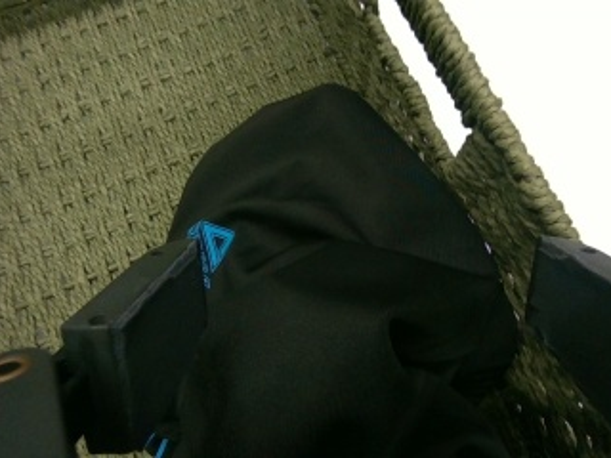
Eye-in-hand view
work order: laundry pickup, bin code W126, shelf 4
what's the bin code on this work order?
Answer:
the bin code is W126.
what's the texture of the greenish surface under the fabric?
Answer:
woven, like wicker or cord
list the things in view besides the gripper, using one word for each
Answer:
cloth, basket
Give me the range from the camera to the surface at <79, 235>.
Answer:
23 cm
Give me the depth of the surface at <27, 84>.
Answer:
25 cm
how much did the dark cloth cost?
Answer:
can't tell from a photo
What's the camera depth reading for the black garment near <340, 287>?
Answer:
14 cm
